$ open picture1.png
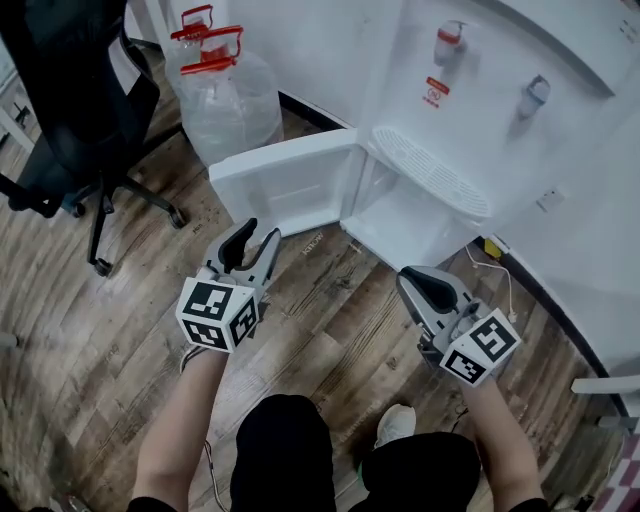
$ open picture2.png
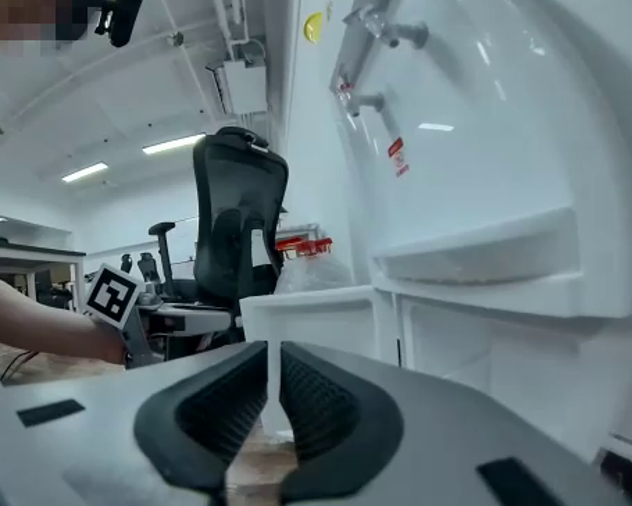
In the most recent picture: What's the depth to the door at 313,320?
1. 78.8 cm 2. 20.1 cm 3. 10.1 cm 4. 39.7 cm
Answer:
4
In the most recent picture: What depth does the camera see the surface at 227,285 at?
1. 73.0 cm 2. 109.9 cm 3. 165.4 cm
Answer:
1
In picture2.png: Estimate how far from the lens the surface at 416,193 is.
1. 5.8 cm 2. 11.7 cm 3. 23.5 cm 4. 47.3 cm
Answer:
3
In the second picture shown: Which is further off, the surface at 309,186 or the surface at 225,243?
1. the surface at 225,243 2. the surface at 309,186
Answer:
2
